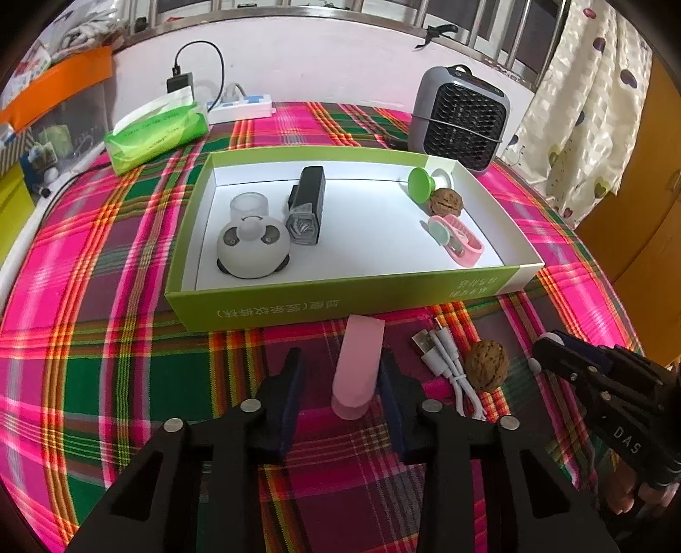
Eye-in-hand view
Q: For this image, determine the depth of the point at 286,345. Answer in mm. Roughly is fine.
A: 131
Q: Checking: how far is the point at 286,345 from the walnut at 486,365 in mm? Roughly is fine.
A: 105
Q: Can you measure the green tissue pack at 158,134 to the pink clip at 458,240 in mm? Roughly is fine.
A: 347
